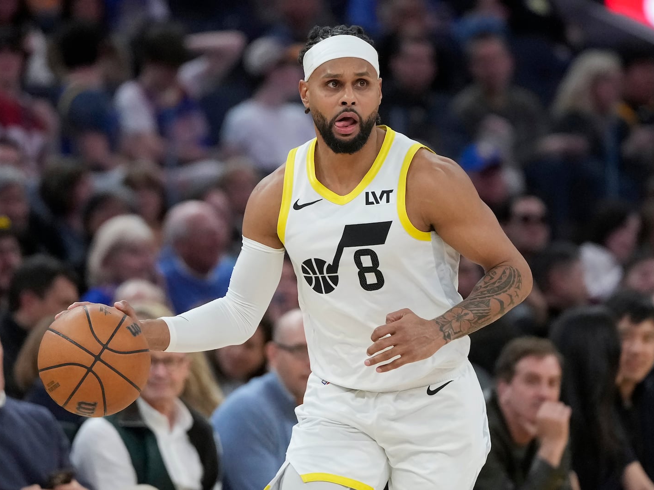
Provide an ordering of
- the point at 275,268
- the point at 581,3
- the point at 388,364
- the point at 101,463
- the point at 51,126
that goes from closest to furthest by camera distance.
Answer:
the point at 388,364 < the point at 275,268 < the point at 101,463 < the point at 51,126 < the point at 581,3

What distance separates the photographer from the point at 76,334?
25.1ft

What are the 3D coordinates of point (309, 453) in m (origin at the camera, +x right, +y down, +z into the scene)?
(-0.06, 0.74, 7.63)

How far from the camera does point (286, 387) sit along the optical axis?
11.4 meters

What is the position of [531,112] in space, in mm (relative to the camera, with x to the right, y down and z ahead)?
(2091, -1356, 22001)

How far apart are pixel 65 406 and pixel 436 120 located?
14.1 metres

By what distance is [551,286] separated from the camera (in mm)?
16654

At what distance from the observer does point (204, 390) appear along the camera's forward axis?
1214cm

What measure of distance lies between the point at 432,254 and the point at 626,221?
1178 centimetres

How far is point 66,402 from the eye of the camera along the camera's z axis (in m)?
7.67

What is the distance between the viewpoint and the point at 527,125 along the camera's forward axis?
22.0m

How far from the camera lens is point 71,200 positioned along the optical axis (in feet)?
53.7

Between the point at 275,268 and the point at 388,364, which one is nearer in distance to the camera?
the point at 388,364

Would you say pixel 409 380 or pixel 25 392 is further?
pixel 25 392

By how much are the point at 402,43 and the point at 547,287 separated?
5771mm

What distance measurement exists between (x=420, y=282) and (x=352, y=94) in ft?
2.42

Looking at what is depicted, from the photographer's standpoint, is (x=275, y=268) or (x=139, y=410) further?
(x=139, y=410)

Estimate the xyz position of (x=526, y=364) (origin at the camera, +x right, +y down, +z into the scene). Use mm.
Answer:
(1059, 637, 11399)

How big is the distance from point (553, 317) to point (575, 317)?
3.53 meters

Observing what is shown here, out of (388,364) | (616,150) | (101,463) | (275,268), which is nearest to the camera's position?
(388,364)

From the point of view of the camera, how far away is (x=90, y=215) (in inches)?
631

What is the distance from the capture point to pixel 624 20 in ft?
83.0

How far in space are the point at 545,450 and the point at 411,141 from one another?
334 cm
